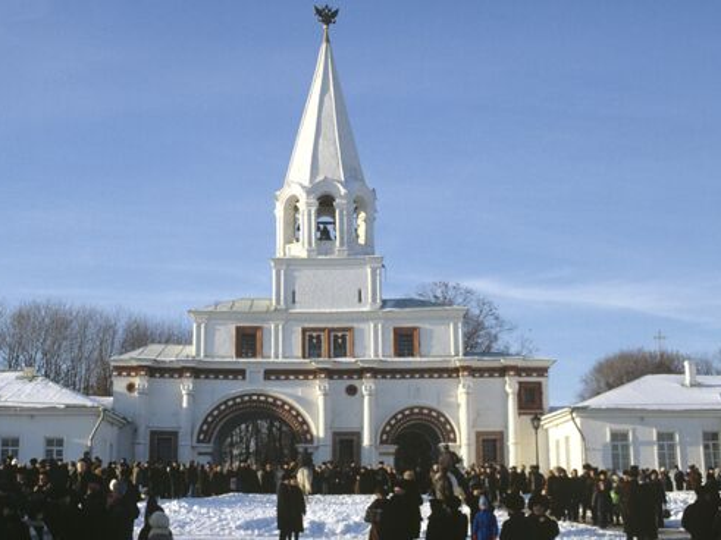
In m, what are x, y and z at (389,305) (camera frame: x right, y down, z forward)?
(1.14, 1.41, 42.35)

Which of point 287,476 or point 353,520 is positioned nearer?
point 287,476

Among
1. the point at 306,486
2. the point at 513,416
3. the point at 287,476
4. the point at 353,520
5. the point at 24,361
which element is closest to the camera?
the point at 287,476

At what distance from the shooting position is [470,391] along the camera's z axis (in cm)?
4034

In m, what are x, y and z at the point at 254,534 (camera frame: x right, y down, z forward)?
(-2.15, 5.38, 21.90)

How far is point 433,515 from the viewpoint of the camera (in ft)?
35.6

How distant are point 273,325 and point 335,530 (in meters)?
19.5

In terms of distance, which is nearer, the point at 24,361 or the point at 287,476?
the point at 287,476

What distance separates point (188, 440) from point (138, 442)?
184 centimetres

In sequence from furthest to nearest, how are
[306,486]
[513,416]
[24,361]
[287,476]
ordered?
[24,361] > [513,416] > [306,486] > [287,476]

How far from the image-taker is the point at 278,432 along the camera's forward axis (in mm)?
60464

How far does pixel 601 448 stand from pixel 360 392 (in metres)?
9.04

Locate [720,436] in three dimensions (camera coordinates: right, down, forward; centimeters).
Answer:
(1221, 566, 3726)

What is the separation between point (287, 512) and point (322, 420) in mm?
23990

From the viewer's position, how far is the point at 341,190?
41533mm

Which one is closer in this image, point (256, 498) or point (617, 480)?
point (617, 480)

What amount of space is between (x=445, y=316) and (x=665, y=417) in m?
8.90

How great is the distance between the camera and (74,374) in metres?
60.5

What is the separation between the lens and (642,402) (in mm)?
37638

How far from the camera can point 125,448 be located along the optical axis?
132ft

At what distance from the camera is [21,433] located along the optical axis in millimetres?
37304

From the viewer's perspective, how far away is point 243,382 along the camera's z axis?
134 feet

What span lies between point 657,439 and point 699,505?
82.1 ft
